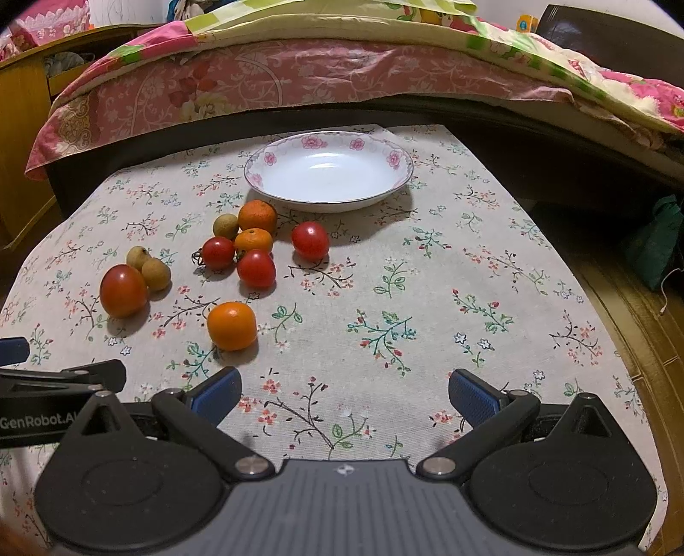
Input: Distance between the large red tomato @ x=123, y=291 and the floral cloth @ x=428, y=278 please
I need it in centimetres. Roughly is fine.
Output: Best guess: 23 cm.
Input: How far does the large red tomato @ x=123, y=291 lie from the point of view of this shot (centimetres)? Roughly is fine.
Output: 19 cm or so.
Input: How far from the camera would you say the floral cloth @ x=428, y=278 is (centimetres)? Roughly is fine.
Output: That's 24 cm.
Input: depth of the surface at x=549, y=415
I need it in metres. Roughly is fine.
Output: It's roughly 0.08 m from the lens.
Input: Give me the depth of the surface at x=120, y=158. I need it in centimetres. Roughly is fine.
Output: 39 cm from the camera.
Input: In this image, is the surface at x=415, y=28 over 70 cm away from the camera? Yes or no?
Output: No.
